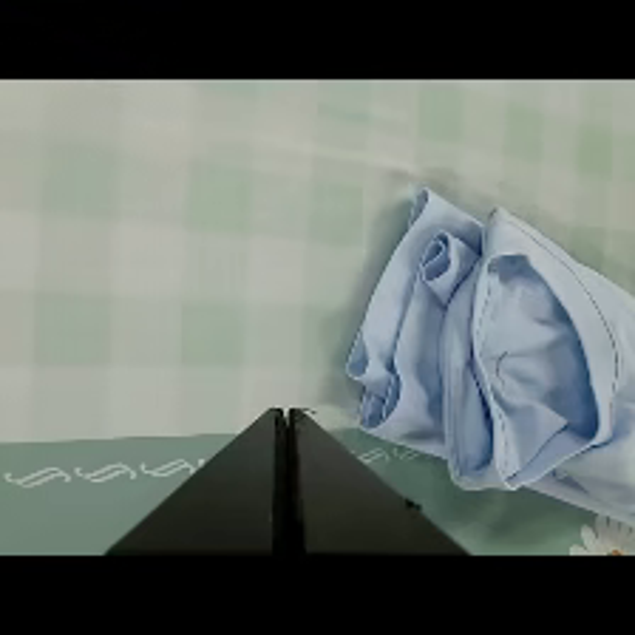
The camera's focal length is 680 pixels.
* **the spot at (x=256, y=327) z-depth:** 402 millimeters
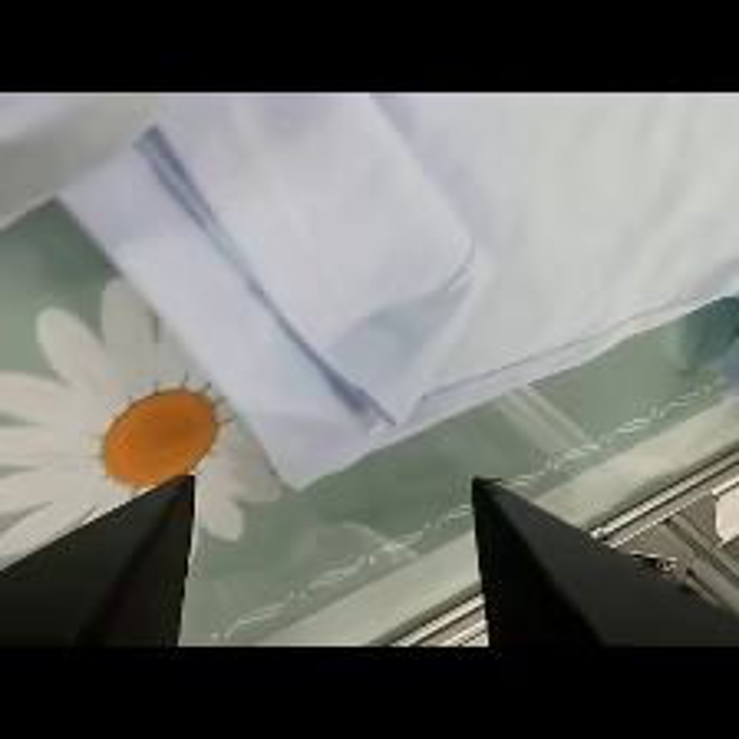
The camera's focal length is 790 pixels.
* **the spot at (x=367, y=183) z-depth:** 227 millimeters
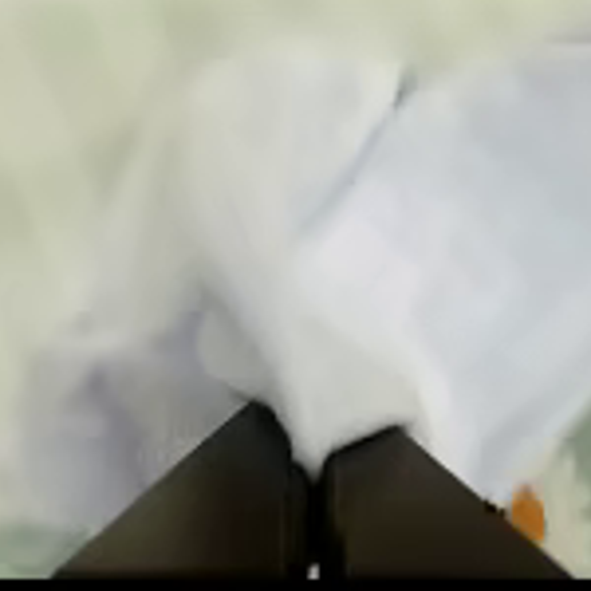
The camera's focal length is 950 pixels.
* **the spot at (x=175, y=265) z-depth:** 527 millimeters
